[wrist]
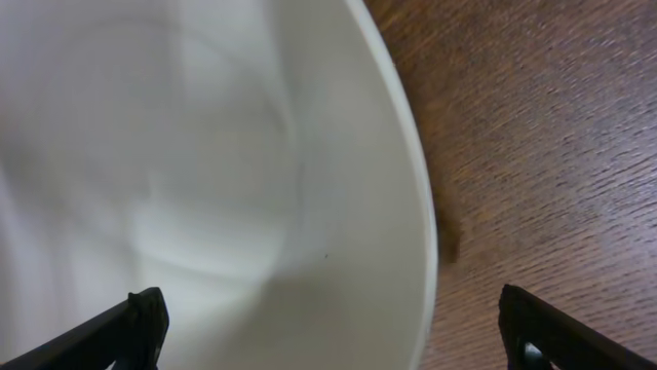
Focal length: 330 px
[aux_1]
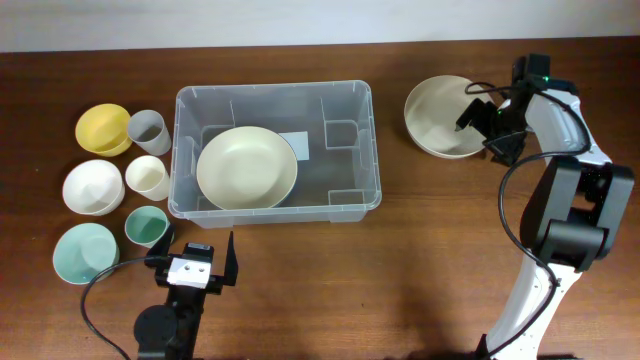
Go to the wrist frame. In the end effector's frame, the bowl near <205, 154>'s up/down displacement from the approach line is 2.9 cm up.
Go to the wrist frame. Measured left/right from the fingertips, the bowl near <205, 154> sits 4.5 cm left.
